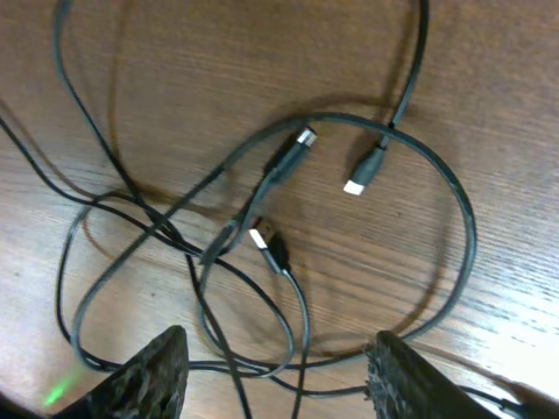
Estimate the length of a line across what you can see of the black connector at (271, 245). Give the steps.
True size ~ 3.3 cm
Edge pixels: (256, 221), (288, 271)
Apparent size = sqrt((288 - 256)**2 + (271 - 221)**2) = 59 px
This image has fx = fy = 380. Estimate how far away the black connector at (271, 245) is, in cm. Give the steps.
Depth = focal length * true size / apparent size = 380 * 3.3 / 59 = 21.3 cm
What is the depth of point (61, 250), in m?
0.284
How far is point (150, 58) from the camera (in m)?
0.191
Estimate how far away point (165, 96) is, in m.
0.197
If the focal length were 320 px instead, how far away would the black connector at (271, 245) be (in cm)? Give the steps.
Depth = focal length * true size / apparent size = 320 * 3.3 / 59 = 17.9 cm
